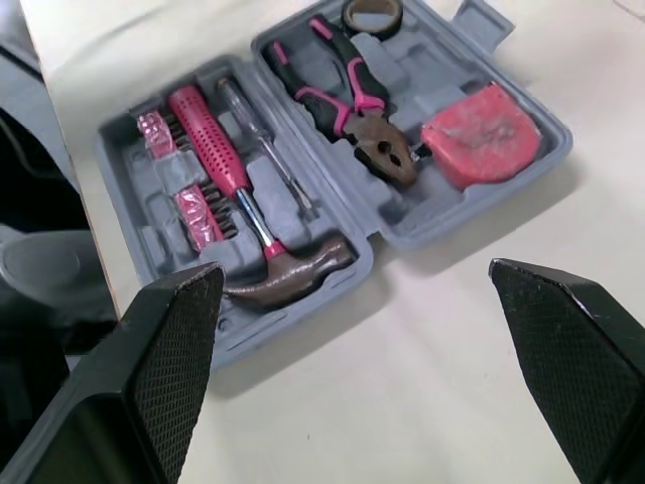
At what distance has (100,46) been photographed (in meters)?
0.341

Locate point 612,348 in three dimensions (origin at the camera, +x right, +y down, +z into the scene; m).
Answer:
(0.045, 0.016, 0.060)

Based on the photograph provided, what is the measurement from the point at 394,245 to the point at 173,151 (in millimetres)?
160

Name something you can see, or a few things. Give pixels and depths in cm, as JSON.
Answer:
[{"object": "case", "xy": [484, 197], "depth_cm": 20.7}]

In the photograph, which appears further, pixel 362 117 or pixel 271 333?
pixel 362 117

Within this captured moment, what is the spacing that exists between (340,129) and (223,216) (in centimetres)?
8.9

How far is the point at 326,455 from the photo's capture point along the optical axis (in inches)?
7.34

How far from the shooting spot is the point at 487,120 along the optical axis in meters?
0.223

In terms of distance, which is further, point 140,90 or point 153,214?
point 140,90

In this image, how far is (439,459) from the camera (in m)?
0.179

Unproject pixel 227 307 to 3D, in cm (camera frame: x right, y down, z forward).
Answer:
(-5.2, 3.6, 21.7)

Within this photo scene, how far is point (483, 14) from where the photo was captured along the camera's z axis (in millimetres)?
242

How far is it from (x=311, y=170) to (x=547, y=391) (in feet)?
0.589

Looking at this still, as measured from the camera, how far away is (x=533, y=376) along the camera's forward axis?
83 mm

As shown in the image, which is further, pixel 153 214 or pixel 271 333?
pixel 153 214

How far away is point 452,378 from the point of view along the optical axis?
0.623 feet

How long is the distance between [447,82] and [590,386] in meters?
0.227

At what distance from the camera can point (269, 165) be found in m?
0.245
